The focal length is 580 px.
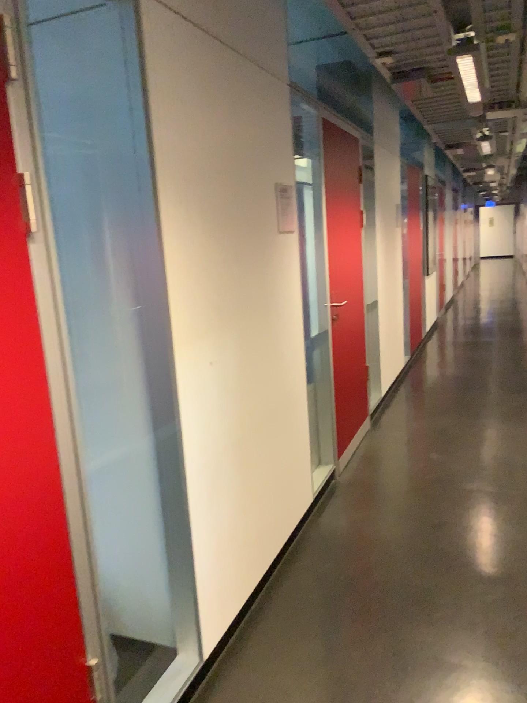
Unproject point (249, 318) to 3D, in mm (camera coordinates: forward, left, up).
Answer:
(2330, 50, 101)

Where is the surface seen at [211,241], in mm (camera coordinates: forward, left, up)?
(2018, 177, 354)

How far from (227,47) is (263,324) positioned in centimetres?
107

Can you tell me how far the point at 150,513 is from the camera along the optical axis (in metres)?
1.96

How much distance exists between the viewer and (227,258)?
2141mm

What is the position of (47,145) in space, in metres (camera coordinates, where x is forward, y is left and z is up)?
(1.84, 0.68, 0.63)

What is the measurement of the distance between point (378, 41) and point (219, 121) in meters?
1.15

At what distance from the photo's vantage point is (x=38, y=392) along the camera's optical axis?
1.24m

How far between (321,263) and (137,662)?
226 centimetres

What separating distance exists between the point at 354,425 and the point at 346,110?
6.96 ft

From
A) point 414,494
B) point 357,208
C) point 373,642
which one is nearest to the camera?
point 373,642

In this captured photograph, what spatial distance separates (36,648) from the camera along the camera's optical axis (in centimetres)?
125

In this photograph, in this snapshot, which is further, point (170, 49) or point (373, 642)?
point (373, 642)

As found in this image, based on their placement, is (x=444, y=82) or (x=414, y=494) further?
(x=444, y=82)

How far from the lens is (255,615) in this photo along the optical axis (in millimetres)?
2303

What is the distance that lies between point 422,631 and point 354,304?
2253mm

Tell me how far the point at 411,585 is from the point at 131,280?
170 cm

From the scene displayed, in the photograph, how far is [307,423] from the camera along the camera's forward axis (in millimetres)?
3021

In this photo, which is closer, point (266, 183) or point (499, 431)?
point (266, 183)

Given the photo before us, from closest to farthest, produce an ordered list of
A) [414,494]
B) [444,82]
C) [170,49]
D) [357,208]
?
[170,49] < [414,494] < [444,82] < [357,208]

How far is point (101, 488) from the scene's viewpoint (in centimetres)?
204

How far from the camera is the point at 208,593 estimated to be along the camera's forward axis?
200 centimetres

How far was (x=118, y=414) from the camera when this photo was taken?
194 centimetres
